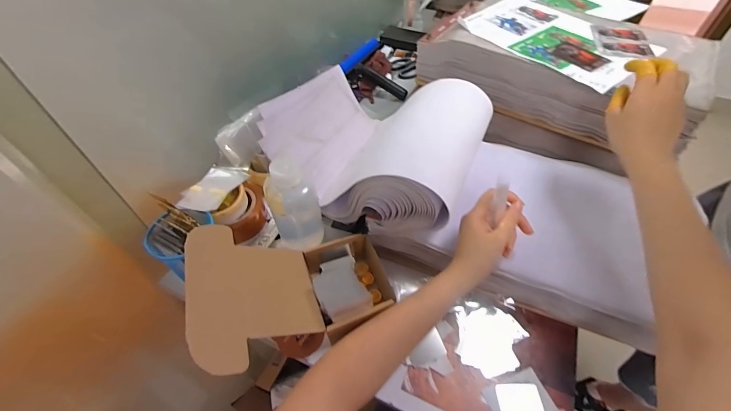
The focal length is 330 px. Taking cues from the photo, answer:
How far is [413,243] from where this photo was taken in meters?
0.484

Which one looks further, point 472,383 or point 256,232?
point 256,232

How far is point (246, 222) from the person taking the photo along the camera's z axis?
570mm

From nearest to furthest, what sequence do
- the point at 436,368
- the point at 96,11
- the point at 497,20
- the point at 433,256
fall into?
1. the point at 436,368
2. the point at 433,256
3. the point at 96,11
4. the point at 497,20

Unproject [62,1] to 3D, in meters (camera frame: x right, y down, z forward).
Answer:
(-0.428, -0.288, 0.472)

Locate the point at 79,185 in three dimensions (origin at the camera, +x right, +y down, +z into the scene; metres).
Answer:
(-0.365, -0.026, 0.427)

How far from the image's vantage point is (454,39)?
0.598 meters

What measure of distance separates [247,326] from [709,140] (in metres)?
2.123

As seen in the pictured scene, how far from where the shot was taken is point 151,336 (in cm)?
63.4

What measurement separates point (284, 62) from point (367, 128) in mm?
280

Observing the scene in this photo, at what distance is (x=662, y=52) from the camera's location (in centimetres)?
56.8

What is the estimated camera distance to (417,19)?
1083 millimetres

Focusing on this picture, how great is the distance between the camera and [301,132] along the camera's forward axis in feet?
2.050

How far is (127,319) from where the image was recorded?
0.586 metres

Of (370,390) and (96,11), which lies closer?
(370,390)

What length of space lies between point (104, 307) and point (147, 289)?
65mm

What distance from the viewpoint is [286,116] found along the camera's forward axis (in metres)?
0.601

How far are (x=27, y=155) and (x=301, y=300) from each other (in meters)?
0.343

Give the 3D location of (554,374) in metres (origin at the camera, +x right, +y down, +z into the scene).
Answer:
(0.246, 0.220, 0.435)

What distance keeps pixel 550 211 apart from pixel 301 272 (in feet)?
1.333

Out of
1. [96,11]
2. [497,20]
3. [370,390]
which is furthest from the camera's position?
[497,20]

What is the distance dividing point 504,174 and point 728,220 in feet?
1.110
